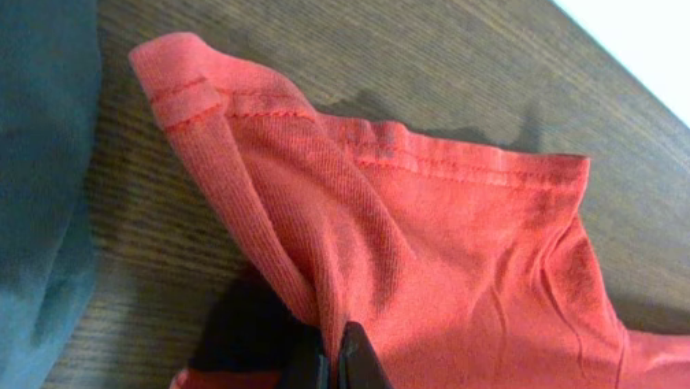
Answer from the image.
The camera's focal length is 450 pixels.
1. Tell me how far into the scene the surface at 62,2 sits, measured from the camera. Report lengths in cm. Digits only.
9
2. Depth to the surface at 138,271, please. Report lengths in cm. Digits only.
12
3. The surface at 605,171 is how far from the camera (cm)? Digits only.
23
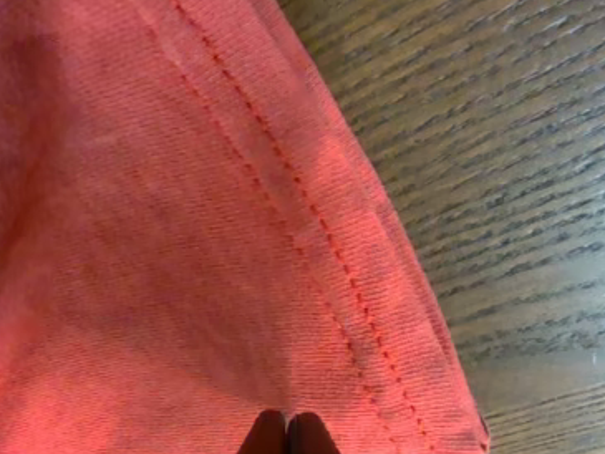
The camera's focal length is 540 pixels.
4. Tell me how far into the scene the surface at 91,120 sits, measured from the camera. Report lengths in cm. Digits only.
9
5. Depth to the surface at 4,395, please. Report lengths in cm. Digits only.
11
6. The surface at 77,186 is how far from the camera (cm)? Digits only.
10
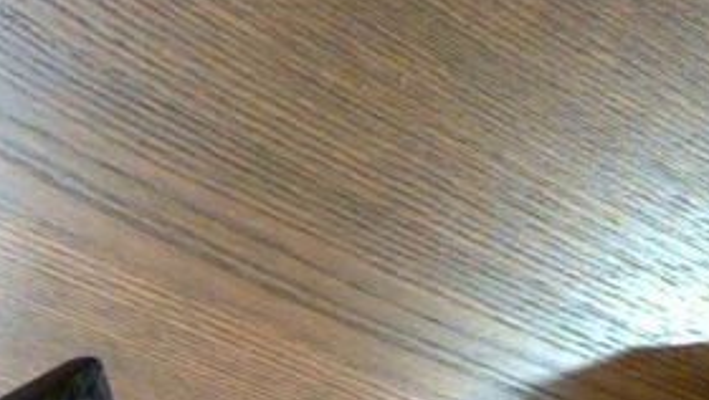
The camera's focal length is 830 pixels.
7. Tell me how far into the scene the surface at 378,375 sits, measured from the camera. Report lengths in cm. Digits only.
21
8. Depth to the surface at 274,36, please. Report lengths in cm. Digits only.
16
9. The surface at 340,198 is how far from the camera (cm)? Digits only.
18
